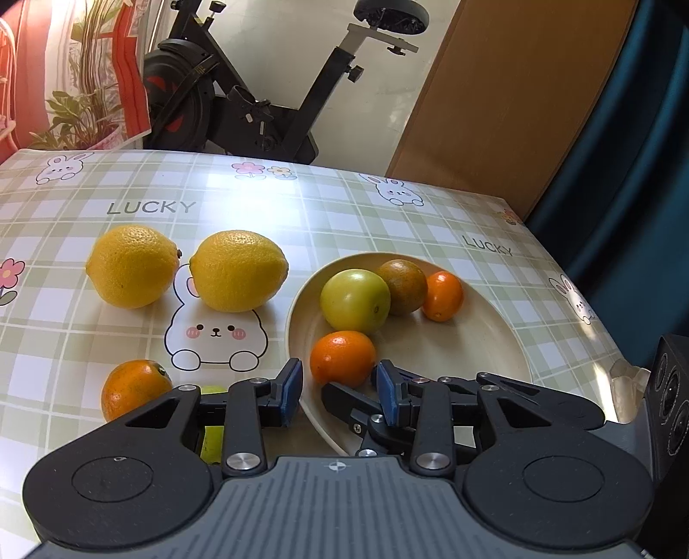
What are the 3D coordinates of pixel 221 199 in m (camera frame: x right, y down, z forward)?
(-0.116, -0.091, 0.298)

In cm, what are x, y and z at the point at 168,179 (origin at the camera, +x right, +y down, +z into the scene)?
(-18.3, -12.1, 30.0)

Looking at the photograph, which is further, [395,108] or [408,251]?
[395,108]

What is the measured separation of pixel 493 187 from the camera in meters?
0.563

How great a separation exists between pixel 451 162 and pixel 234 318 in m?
0.524

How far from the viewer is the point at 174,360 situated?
176mm

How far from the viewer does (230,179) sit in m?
0.328

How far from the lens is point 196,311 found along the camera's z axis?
0.205 m

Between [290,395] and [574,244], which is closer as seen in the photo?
[290,395]

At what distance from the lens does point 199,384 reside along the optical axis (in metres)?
0.171

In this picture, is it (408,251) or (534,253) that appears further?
(534,253)

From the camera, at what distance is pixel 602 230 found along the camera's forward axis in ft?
1.395

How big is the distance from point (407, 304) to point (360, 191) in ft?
0.682

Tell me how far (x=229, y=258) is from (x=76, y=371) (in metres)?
0.124

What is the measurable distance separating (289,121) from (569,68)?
0.776 metres

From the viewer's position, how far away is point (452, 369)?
228 mm

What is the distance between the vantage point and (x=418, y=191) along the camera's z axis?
441 millimetres
